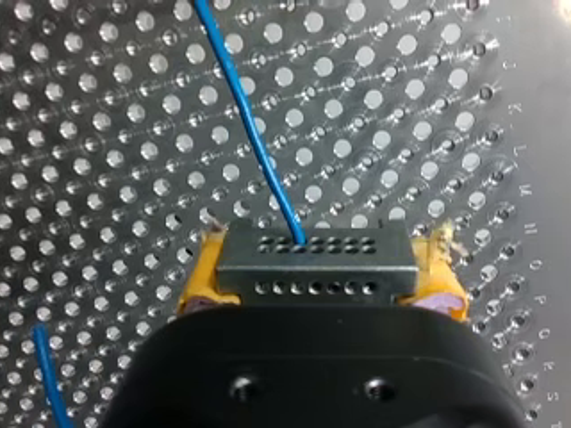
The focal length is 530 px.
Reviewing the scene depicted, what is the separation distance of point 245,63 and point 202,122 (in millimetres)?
37

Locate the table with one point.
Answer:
[72,134]

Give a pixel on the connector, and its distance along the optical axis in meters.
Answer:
(316,263), 0.115 meters

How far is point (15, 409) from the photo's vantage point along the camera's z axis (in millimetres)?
363

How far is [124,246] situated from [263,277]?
0.211m

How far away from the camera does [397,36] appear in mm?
245

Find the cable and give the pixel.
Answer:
(250, 115)

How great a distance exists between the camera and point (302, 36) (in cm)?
25.3

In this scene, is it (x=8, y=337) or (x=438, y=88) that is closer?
(x=438, y=88)

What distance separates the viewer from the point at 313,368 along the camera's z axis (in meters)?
0.077

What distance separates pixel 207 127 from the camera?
27.6cm

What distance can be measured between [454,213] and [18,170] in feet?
0.775

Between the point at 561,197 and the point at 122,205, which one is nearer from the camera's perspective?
the point at 561,197

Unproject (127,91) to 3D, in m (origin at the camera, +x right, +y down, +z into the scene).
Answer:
(-0.080, -0.062, 0.278)

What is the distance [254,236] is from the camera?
12.5cm

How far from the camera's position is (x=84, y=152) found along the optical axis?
0.294 m

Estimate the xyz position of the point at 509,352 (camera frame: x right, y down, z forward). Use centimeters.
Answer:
(12.1, 7.5, 28.3)

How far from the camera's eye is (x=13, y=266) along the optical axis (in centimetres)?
32.7

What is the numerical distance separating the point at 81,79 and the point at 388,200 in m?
0.169

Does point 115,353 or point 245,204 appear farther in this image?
point 115,353
